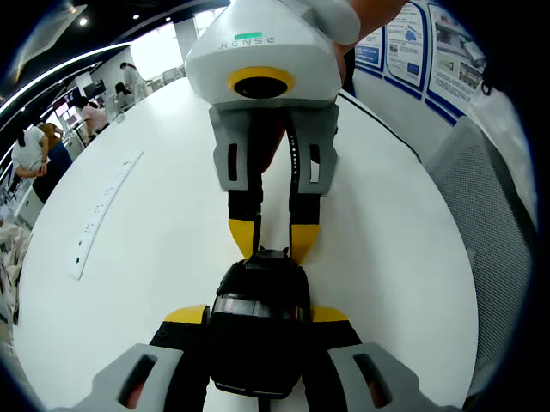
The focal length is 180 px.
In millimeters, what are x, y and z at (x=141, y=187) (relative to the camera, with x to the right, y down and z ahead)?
(-199, -49, 246)

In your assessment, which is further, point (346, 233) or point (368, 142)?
point (368, 142)

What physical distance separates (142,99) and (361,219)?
12.315 feet

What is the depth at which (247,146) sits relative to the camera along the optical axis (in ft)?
0.40

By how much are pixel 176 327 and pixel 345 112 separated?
1.613ft

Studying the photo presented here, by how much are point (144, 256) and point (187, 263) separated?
60 millimetres

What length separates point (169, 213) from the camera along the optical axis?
20.7cm

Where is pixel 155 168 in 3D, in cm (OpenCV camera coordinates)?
(-19.0, -8.6, 27.2)

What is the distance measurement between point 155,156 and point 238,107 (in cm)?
27.9

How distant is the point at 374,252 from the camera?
159mm

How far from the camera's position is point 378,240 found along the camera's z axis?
166 millimetres

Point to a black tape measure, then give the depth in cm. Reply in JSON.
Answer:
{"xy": [257, 330], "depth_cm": 6.2}

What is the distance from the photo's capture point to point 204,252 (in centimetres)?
17.3

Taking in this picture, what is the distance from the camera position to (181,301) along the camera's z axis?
14.4 centimetres

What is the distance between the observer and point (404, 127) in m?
1.20

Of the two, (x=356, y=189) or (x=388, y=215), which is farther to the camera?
(x=356, y=189)

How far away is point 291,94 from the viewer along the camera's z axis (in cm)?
7.8

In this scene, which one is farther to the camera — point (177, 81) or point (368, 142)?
point (177, 81)
